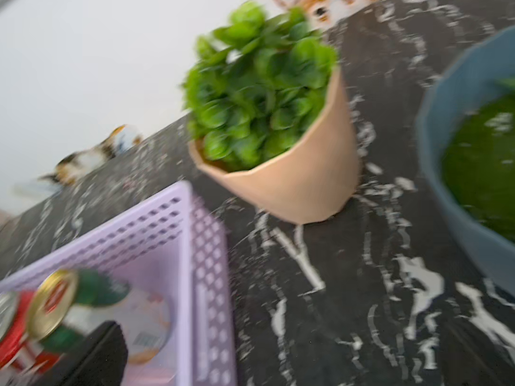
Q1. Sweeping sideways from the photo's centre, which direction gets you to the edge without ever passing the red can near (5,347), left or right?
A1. Right.

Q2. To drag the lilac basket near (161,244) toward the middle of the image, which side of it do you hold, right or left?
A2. Right.

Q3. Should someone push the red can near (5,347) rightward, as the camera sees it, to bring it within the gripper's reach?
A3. Yes.

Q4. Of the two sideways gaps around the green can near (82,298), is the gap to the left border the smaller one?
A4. Yes.

